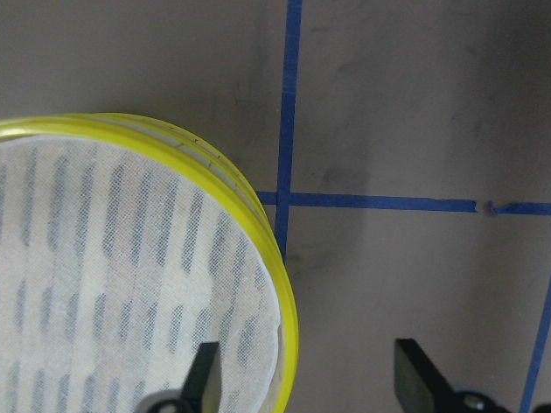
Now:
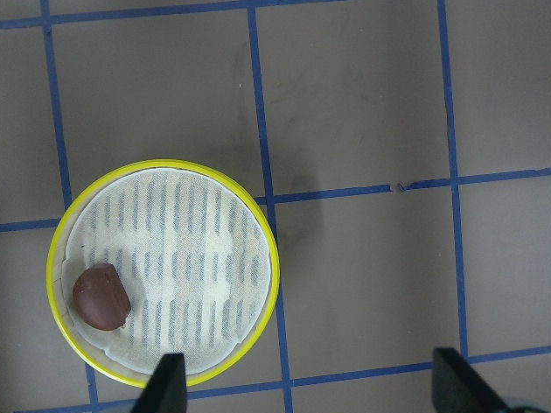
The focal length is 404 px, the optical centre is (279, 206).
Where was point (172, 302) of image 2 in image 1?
[90, 380]
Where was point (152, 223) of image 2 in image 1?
[60, 239]
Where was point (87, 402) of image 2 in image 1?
out of view
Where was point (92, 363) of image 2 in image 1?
out of view
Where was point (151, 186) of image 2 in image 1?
[61, 167]
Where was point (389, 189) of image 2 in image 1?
[474, 208]
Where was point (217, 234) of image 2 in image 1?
[185, 273]
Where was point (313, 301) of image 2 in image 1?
[324, 358]
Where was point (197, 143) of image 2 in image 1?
[171, 84]
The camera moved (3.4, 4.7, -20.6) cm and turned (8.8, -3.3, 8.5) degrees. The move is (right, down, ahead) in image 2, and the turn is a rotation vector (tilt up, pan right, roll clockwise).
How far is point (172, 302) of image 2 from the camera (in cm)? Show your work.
Same point in image 1: (90, 380)
Lens distortion: small
With the camera's turn undone = (90, 380) rotated by (-8.8, 3.3, -8.5) degrees = (136, 481)
Shift in y = 481 - 302 = 179 px
Pixels from centre = 481 - 206 = 275 px
Depth = (focal length * move down - pixels from centre * move ahead) / shift = (404 * 4.7 - 275 * (-20.6)) / 179 = (1898.8 - (-5665)) / 179 = 7563.8 / 179 = 42.3 cm
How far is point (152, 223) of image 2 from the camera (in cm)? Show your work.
Same point in image 1: (60, 239)
Lens distortion: small
With the camera's turn undone = (60, 239) rotated by (-8.8, 3.3, -8.5) degrees = (95, 331)
Shift in y = 331 - 223 = 108 px
Pixels from centre = 331 - 206 = 125 px
Depth = (focal length * move down - pixels from centre * move ahead) / shift = (404 * 4.7 - 125 * (-20.6)) / 108 = (1898.8 - (-2575)) / 108 = 4473.8 / 108 = 41.4 cm
